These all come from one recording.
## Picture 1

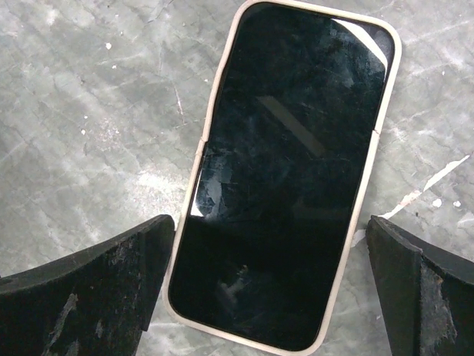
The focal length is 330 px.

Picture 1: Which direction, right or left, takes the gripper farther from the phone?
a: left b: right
a
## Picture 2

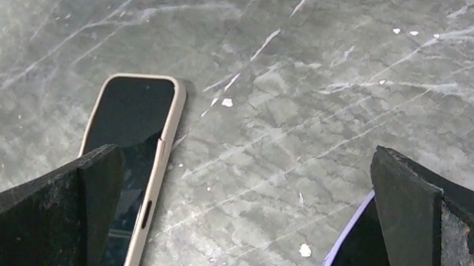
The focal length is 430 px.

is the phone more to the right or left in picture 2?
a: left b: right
a
